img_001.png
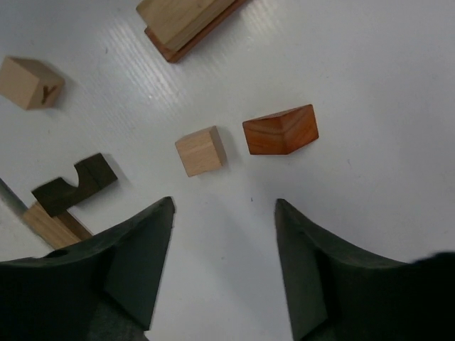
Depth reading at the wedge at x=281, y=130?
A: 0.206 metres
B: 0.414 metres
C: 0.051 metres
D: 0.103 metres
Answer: A
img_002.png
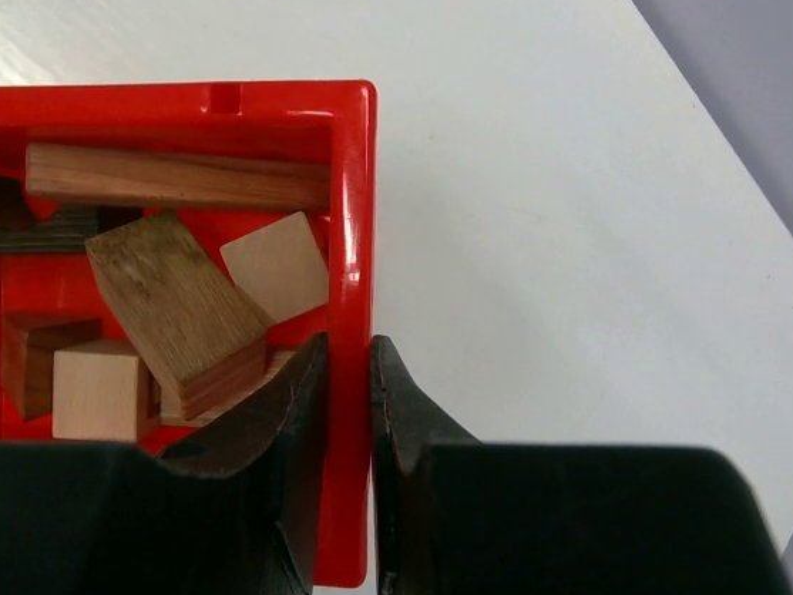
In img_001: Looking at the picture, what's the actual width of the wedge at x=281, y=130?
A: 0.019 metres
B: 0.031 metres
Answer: B
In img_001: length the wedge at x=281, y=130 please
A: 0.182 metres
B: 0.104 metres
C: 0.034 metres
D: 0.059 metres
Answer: D
